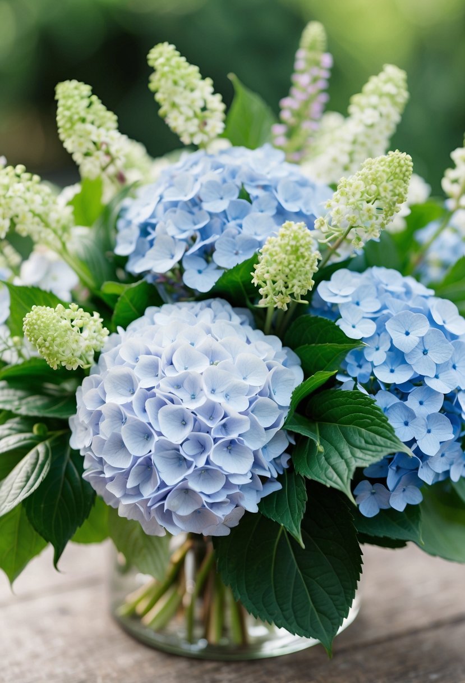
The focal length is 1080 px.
[request] Let's figure out how wide the green leaf near (295,568) is.
[reply] It measures about 8.5 centimeters.
[request] Is the white hydrangea floret near (358,127) small enough across to fit a 2 centimeters opening? Answer yes or no.
[reply] No.
[request] Length of the straight line joining the blue hydrangea cluster on side near (186,418) and the white hydrangea floret near (358,127)?
[reply] My estimate is 26.3 centimeters.
[request] real length of the clear glass cylinder vase near (196,610)?
[reply] Looks like 17.1 centimeters.
[request] I'm about to grab the blue hydrangea cluster on side near (186,418). How wide is it?
[reply] Maybe 13.2 centimeters.
[request] Find the distance between the green leaf near (295,568) and the clear glass cylinder vase near (196,610).
[reply] Best guess: 16.0 centimeters.
[request] What's the overall length of the white hydrangea floret near (358,127)?
[reply] About 9.6 centimeters, I think.
